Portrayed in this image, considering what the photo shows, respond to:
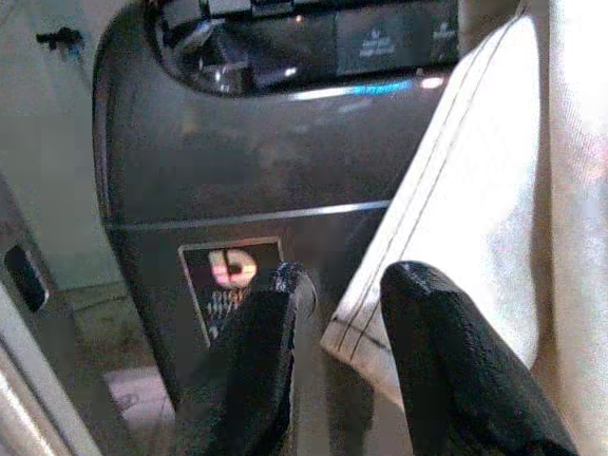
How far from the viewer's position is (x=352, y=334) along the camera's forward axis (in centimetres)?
13.2

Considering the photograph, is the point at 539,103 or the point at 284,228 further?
the point at 284,228

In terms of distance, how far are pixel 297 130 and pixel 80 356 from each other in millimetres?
165

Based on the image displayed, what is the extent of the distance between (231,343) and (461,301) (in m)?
0.04

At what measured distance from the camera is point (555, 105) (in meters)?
0.11

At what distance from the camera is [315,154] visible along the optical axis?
18.3 centimetres

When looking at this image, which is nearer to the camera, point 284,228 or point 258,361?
point 258,361

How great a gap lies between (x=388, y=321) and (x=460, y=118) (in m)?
0.07

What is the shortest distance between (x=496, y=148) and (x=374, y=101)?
59 millimetres

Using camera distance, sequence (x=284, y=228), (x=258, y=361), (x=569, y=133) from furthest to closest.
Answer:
(x=284, y=228) > (x=569, y=133) > (x=258, y=361)

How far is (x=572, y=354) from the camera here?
0.367ft

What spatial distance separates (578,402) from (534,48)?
9.7cm

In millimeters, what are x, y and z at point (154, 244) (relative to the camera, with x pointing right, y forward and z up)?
(-71, 208, -8)

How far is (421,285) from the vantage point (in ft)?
0.27

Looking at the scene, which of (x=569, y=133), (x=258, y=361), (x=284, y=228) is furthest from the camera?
(x=284, y=228)

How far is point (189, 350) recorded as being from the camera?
0.23 metres

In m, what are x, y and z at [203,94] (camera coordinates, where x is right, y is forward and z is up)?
(-0.043, 0.185, 0.057)

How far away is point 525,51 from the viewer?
119 millimetres

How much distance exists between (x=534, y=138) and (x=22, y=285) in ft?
0.70

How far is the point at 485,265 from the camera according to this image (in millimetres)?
122

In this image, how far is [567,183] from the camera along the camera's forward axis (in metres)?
0.11

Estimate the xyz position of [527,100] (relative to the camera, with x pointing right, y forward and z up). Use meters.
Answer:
(0.063, 0.119, 0.036)
